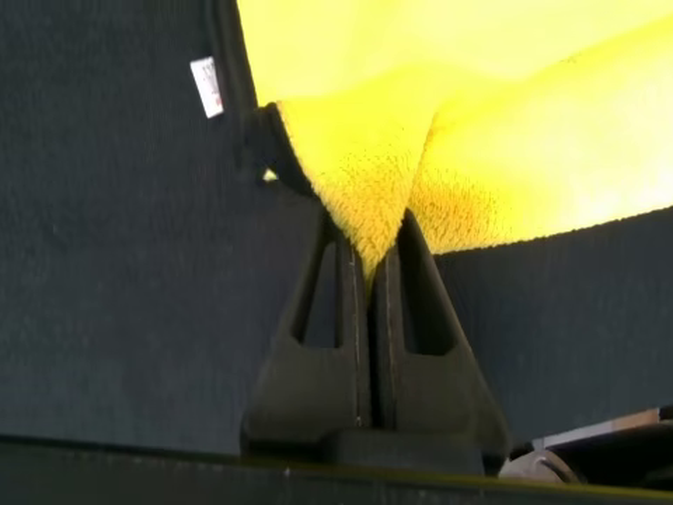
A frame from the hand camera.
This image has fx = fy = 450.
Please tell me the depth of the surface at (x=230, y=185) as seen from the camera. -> 217 mm
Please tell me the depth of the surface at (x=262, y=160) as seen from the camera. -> 216 mm
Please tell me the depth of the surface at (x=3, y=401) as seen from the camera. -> 214 mm
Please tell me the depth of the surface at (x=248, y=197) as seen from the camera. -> 220 mm
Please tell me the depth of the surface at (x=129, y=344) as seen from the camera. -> 222 mm
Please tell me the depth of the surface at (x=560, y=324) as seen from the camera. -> 273 mm
